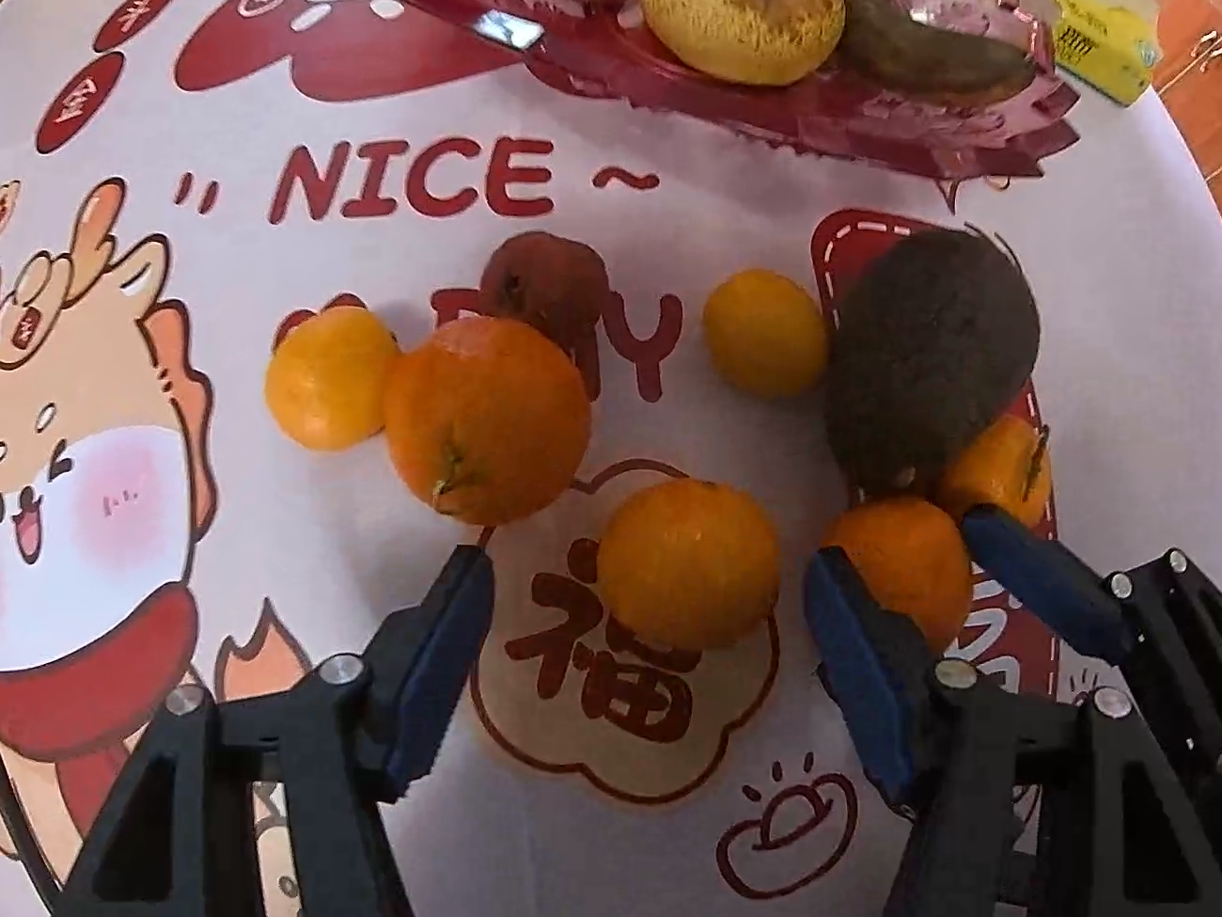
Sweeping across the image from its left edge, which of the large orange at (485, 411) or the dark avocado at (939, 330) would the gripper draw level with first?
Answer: the large orange
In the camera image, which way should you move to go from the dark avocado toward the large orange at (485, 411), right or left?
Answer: left
